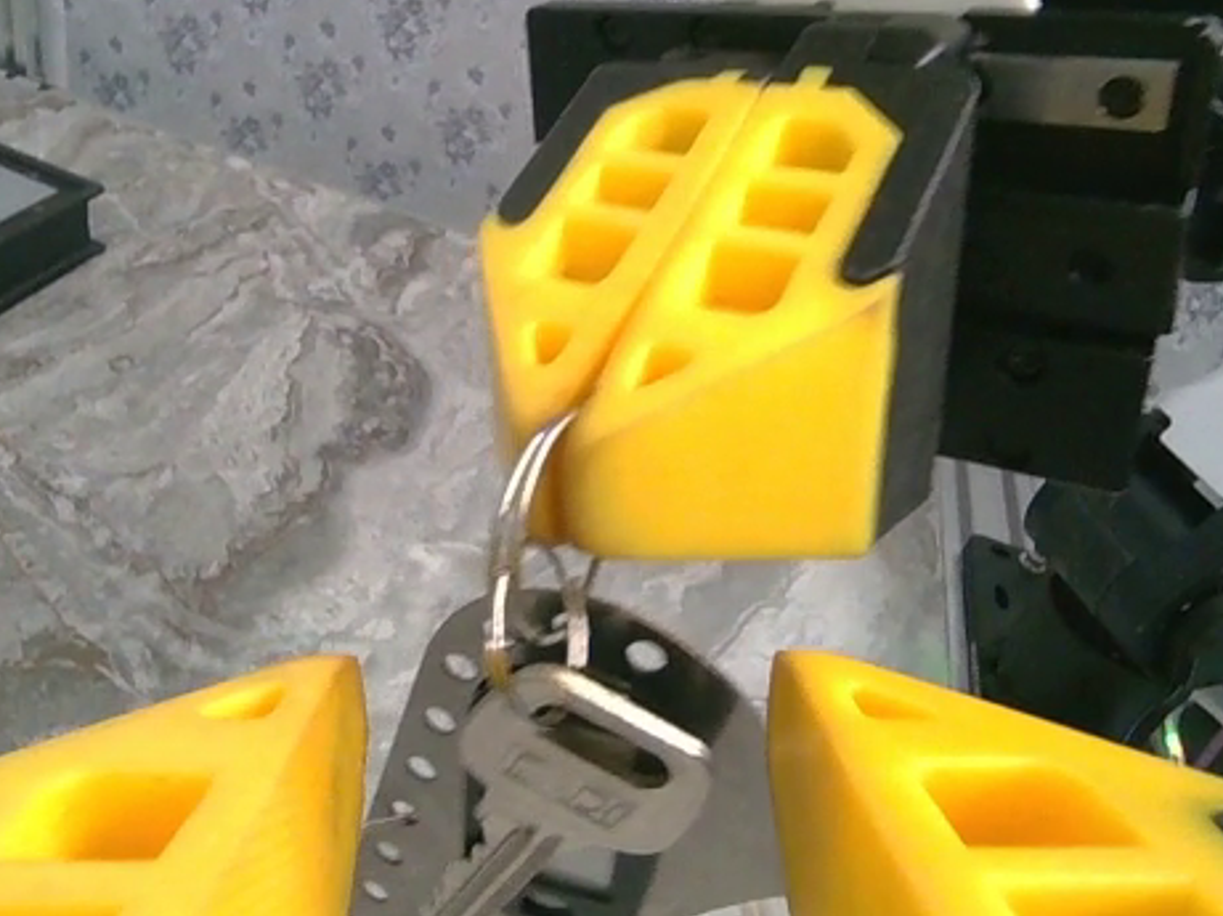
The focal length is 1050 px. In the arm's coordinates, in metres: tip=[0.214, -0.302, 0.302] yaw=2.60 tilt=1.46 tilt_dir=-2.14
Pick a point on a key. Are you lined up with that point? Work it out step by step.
Key: pixel (579, 765)
Spot straight below the gripper: below the image
Error right in the image ≈ 0.005 m
Error up in the image ≈ 0.005 m
Image right, in the arm's axes = (cos(yaw), sin(yaw)) = (cos(2.60), sin(2.60)) = (-0.857, 0.516)
Image up, in the arm's axes = (-sin(yaw), cos(yaw)) = (-0.516, -0.857)
Move = error right × image right + error up × image up = 0.005 × (-0.857, 0.516) + 0.005 × (-0.516, -0.857) = (-0.007, -0.002) m
Target = tip + move = (0.214, -0.302) + (-0.007, -0.002) = (0.207, -0.304) m
Distance to move = √((-0.007)² + (-0.002)²) = 0.007 m
Lined up (within 0.02 m)? 0.007 < 0.02, so yes
